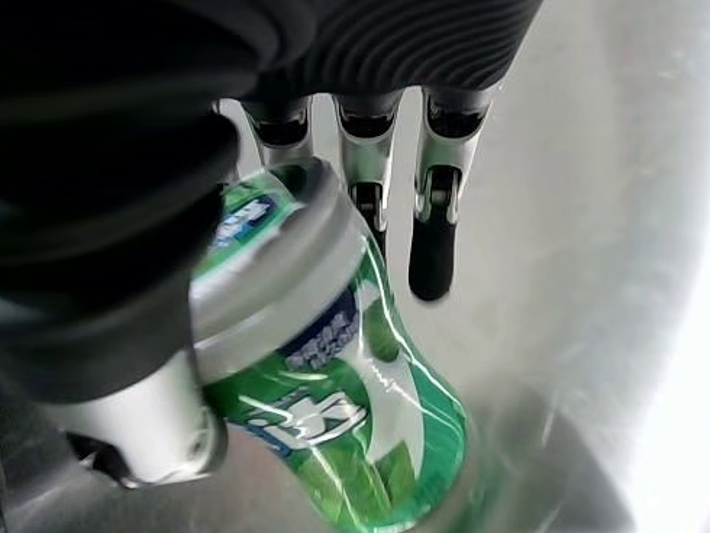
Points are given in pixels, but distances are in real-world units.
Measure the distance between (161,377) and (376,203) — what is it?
10.2 cm

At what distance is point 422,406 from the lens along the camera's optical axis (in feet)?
0.38

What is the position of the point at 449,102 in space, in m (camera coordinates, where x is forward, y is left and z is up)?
(0.106, -0.022, 0.038)

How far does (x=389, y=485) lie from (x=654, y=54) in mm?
340

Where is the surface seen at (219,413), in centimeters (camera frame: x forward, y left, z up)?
(9.5, 2.8, -3.0)

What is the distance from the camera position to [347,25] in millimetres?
65

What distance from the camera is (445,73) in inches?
3.25

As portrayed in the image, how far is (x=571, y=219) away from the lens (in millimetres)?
222

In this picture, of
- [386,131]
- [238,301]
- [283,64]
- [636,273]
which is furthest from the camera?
[636,273]

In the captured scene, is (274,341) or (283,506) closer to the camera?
(274,341)

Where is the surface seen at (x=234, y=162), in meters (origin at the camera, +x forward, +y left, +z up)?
(0.062, 0.016, 0.014)

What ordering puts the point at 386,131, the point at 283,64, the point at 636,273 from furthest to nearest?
the point at 636,273, the point at 386,131, the point at 283,64

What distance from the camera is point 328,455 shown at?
0.362 ft

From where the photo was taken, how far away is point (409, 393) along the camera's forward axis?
114mm

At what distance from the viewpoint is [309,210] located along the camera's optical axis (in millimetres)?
93

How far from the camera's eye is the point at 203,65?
4.8 cm

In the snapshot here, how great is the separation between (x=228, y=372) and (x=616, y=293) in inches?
6.07

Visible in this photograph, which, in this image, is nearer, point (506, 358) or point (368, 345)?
point (368, 345)

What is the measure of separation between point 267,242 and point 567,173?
215mm

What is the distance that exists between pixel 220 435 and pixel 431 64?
8.2cm

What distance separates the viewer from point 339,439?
108 millimetres

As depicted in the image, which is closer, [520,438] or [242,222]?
[242,222]

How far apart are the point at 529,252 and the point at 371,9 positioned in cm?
17.6
